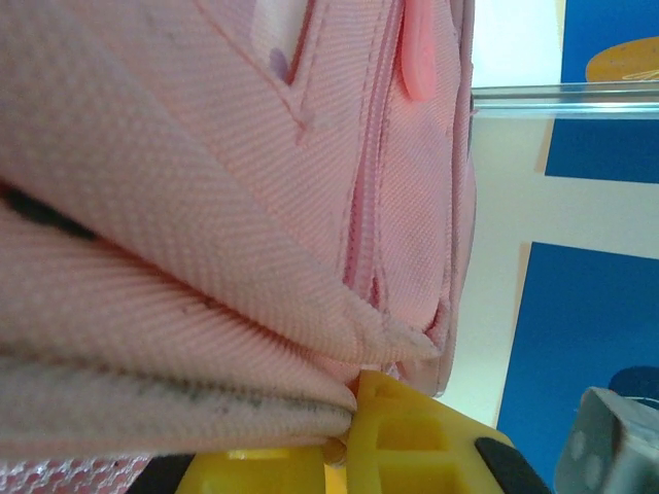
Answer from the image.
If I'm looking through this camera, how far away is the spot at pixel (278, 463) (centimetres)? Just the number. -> 5.9
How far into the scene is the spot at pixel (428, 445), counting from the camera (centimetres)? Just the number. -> 6.9
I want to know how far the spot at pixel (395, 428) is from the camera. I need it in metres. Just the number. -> 0.071
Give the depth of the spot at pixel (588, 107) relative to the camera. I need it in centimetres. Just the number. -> 62.3
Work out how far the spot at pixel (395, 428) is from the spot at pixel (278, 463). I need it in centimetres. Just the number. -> 2.3
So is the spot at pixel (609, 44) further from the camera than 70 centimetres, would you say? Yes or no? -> No.
